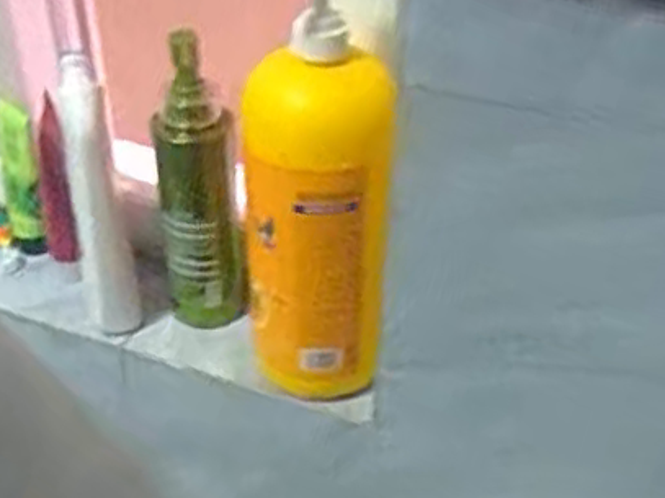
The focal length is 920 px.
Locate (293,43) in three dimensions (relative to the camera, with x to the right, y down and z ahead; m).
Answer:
(-0.023, -0.120, 0.543)

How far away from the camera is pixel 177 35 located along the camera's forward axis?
23.84 inches

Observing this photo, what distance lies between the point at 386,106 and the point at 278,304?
0.178 meters

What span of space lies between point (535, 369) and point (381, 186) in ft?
0.478

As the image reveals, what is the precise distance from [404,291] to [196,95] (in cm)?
19.4

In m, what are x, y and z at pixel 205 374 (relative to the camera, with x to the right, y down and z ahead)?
(-0.098, 0.097, 0.707)

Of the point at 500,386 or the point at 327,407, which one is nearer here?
the point at 500,386

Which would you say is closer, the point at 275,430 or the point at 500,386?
the point at 500,386

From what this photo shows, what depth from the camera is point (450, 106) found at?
49.0cm

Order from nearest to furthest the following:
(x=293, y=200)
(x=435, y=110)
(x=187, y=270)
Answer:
(x=435, y=110) < (x=293, y=200) < (x=187, y=270)

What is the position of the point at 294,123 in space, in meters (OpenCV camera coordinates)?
(-0.023, -0.077, 0.567)

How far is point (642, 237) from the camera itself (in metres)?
0.486

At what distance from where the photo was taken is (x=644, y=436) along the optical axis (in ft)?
1.842

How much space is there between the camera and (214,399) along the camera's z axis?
71.9cm

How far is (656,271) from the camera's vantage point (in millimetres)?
495

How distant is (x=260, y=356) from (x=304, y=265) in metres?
0.109

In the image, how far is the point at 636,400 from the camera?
0.544 m

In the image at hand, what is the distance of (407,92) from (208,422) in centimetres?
35.9

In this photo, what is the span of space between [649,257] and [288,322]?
0.247 meters

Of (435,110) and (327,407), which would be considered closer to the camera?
(435,110)

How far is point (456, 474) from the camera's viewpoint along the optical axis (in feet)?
2.154

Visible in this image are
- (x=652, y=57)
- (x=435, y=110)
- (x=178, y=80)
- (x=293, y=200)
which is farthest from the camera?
(x=178, y=80)

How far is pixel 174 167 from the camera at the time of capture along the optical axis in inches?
25.99
